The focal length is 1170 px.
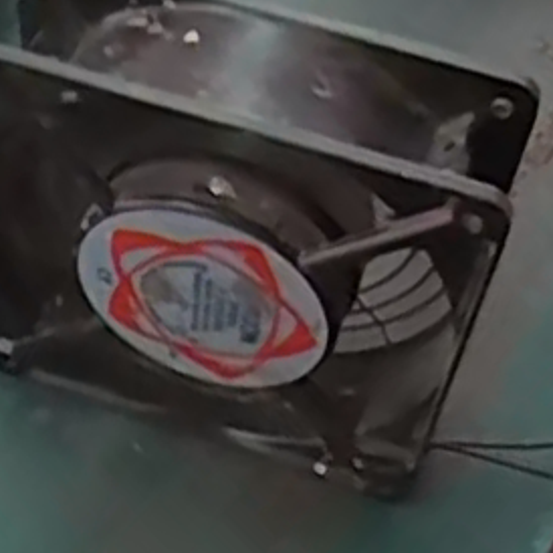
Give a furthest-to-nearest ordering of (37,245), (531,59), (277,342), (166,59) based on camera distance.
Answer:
(531,59)
(37,245)
(277,342)
(166,59)

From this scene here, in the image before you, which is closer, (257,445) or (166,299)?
(166,299)

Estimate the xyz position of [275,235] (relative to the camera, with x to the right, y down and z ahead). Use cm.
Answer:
(0.0, -0.9, 25.0)

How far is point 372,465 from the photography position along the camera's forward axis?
30.0cm

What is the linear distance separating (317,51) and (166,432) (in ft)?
0.400

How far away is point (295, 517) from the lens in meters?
0.307

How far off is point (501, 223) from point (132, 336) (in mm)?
107

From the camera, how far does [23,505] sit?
30.2 centimetres

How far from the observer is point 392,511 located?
12.18 inches

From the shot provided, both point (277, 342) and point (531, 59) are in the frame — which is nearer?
point (277, 342)

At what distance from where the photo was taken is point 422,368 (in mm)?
294

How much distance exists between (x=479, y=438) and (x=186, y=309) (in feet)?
0.301

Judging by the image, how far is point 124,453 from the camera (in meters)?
0.313

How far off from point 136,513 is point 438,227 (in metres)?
0.121

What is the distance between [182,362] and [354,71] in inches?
3.51

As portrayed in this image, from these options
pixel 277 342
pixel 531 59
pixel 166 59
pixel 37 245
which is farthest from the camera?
pixel 531 59

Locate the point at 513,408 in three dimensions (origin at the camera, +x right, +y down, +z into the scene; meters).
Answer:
(0.065, 0.036, 0.325)

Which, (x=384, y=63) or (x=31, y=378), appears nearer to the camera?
(x=384, y=63)

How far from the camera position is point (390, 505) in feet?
1.017

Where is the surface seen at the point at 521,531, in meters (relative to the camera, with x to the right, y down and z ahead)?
(0.063, 0.066, 0.310)

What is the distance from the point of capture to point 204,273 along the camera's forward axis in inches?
10.35

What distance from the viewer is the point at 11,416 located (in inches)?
12.50

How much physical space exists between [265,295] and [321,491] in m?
0.073
